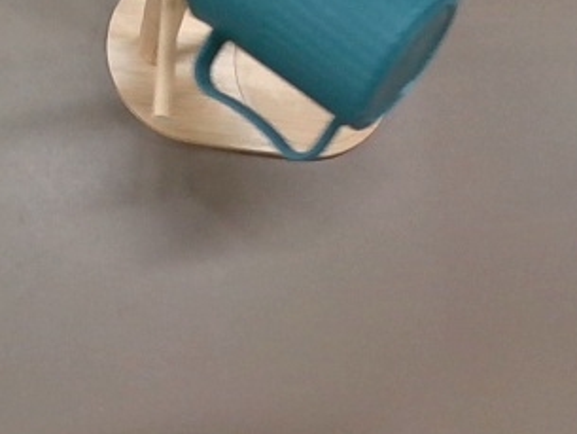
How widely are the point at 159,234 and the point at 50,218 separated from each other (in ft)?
0.250

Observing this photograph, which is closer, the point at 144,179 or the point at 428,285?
the point at 144,179

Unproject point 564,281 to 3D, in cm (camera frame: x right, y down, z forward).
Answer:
(23.9, 5.6, 62.6)

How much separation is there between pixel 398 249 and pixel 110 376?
0.794 feet

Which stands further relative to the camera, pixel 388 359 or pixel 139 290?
pixel 388 359

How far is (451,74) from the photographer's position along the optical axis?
2.007 ft

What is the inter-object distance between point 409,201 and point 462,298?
3.60 inches

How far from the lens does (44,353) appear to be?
509 mm

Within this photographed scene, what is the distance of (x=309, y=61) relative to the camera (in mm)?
311

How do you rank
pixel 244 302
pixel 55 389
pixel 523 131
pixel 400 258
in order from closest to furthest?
pixel 55 389
pixel 244 302
pixel 400 258
pixel 523 131

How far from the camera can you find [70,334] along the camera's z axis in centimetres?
51.5

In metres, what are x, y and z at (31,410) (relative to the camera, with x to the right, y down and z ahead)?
(-0.180, 0.135, 0.504)

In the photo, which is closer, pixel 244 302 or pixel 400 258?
pixel 244 302

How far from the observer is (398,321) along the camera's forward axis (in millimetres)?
582

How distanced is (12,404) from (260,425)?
7.00 inches

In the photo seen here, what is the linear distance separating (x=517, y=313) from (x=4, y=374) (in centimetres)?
40.6

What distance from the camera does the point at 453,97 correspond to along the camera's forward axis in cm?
61.0

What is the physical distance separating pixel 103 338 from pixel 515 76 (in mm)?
397

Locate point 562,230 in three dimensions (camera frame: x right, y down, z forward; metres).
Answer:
(0.237, 0.012, 0.629)

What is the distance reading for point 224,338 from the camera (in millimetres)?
544

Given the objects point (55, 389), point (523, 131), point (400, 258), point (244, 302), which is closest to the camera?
point (55, 389)

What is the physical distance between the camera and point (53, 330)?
51.3 cm

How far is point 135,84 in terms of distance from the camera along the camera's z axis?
0.534 meters
